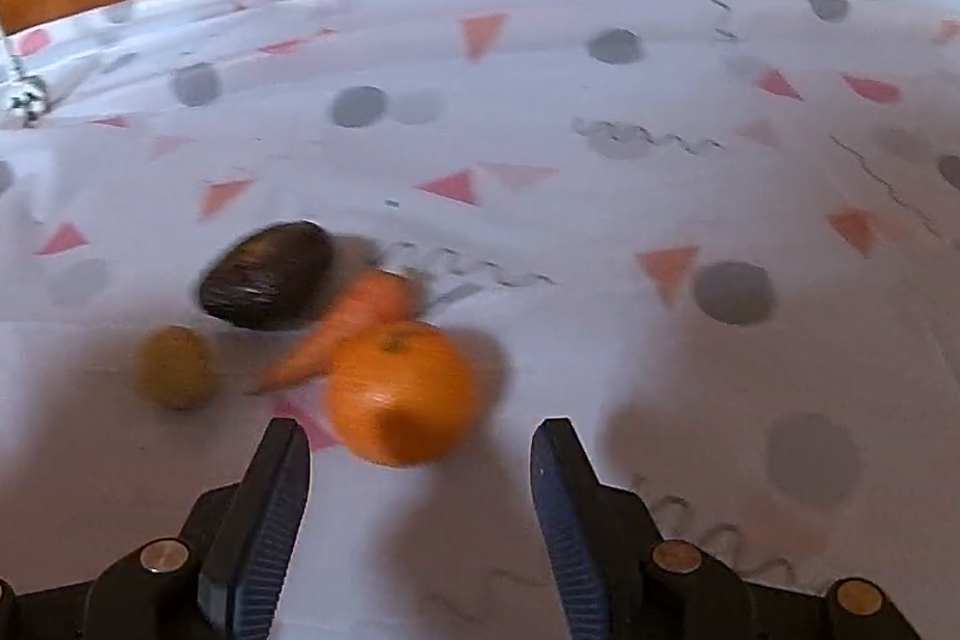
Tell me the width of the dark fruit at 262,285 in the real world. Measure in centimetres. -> That'd be about 4 centimetres.
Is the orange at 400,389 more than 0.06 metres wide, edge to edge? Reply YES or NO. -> NO.
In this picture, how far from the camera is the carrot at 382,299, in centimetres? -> Around 20 centimetres.
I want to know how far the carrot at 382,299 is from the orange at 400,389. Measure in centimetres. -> About 5 centimetres apart.
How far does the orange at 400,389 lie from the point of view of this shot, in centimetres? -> It's about 15 centimetres away.
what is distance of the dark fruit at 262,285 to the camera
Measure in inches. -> 8 inches from the camera.
